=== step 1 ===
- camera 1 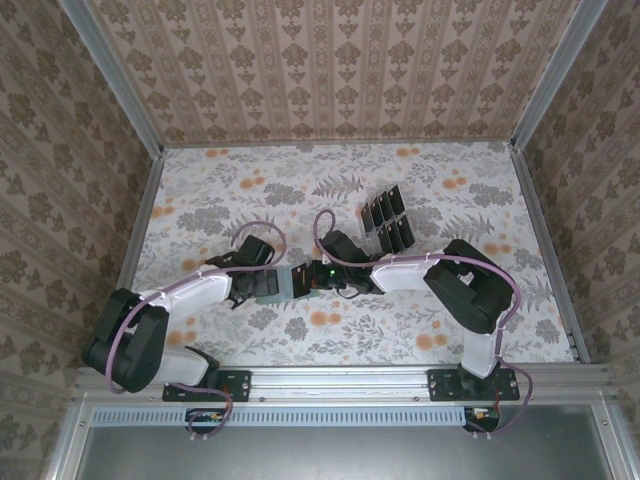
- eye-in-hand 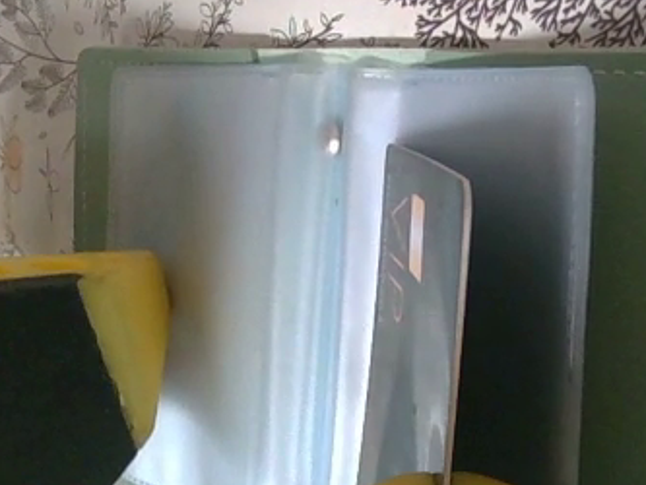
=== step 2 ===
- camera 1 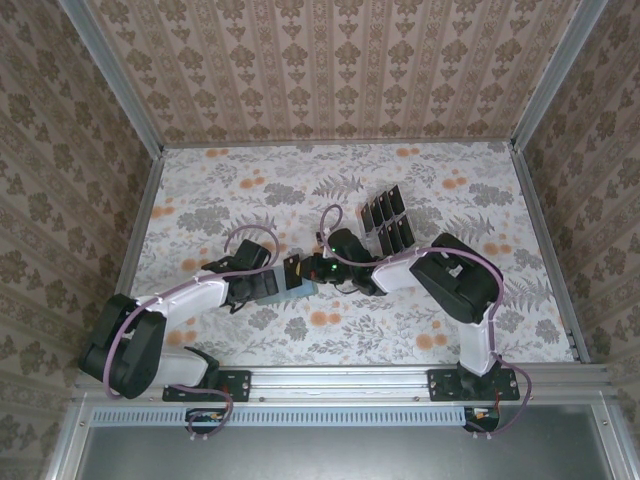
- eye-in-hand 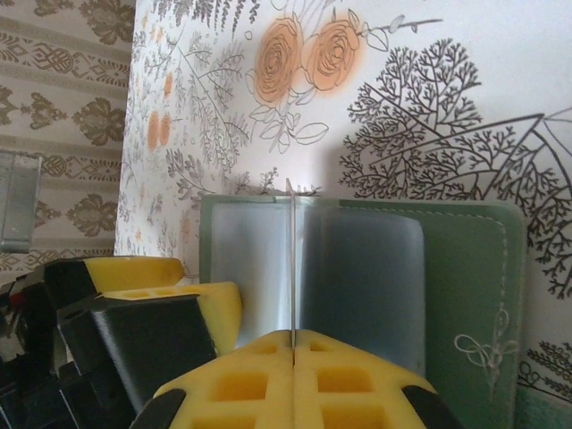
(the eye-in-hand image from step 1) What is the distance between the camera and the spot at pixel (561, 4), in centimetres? around 10.3 cm
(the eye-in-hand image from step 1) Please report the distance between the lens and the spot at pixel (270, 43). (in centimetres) around 15.2 cm
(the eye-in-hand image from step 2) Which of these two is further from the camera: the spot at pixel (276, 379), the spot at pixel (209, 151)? the spot at pixel (209, 151)
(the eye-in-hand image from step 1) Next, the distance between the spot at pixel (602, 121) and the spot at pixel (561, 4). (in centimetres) around 2.0 cm
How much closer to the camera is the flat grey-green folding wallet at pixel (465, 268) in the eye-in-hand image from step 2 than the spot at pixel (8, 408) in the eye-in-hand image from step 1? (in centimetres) 4.0 cm
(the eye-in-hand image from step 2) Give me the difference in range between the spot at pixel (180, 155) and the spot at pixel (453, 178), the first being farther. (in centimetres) around 18.0 cm
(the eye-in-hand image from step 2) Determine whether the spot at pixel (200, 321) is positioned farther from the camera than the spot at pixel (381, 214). yes
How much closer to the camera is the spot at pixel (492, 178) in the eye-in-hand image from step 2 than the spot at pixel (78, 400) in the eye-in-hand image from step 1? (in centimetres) 5.1 cm
